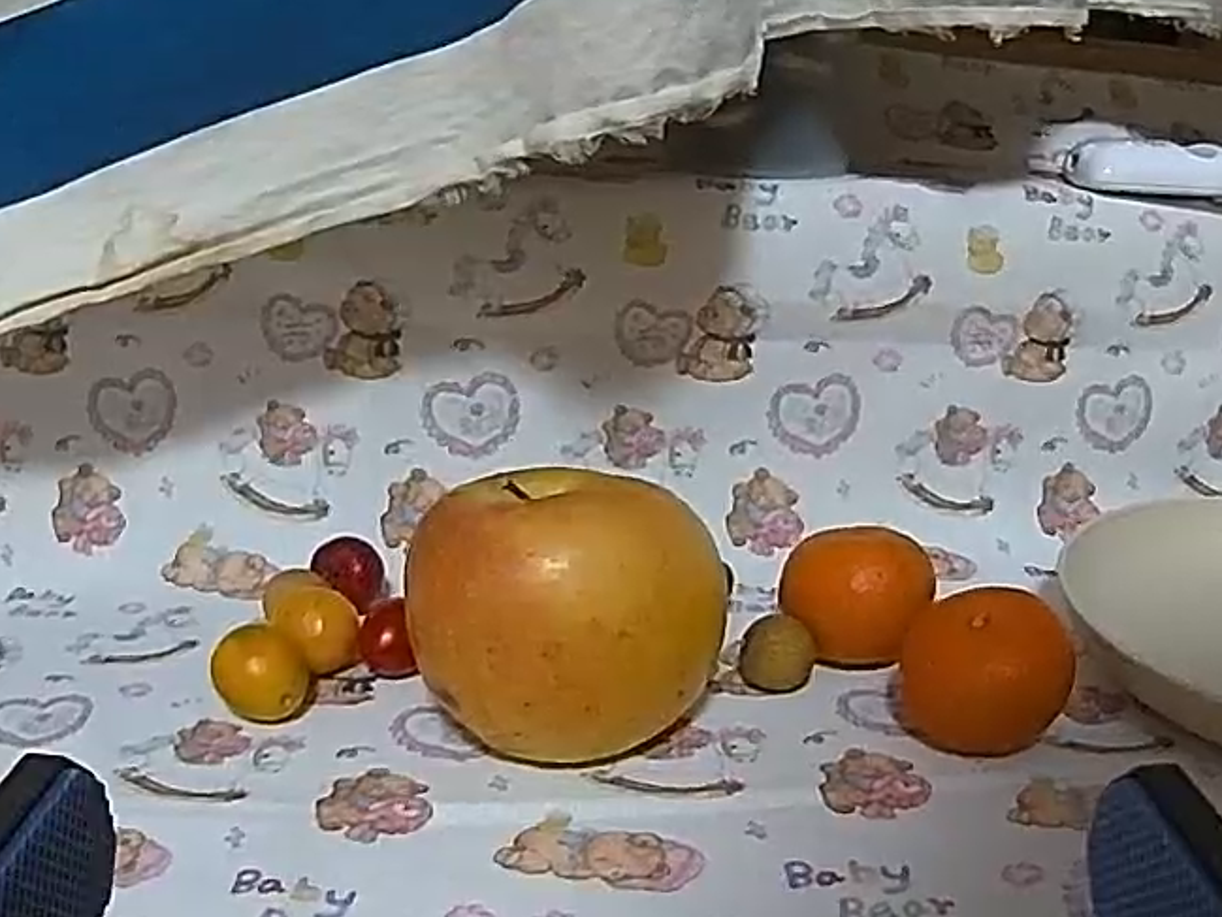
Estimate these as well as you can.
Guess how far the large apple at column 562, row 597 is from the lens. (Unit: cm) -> about 28.5cm
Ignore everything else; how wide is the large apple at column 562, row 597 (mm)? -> about 85mm
